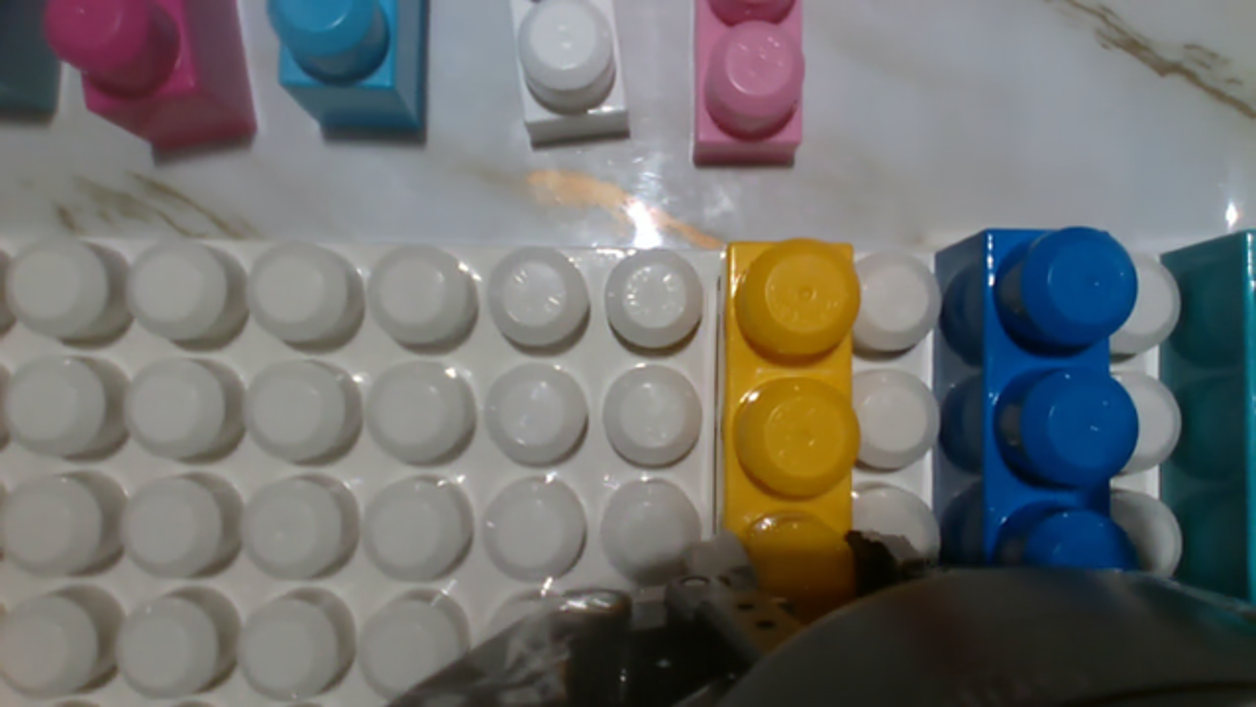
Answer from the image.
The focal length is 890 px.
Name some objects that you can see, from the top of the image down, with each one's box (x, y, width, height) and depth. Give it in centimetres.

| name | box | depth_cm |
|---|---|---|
| magenta toy brick | [45, 0, 210, 151] | 24.2 |
| magenta toy brick | [693, 0, 112, 165] | 24.3 |
| blue toy brick | [269, 0, 159, 134] | 23.4 |
| blue toy brick | [0, 0, 61, 116] | 26.7 |
| white studded baseplate | [510, 0, 120, 145] | 24.3 |
| blue toy brick | [934, 228, 204, 340] | 20.3 |
| blue toy brick | [1160, 232, 96, 369] | 23.6 |
| white studded baseplate | [0, 242, 722, 465] | 24.5 |
| white studded baseplate | [852, 251, 88, 307] | 23.8 |

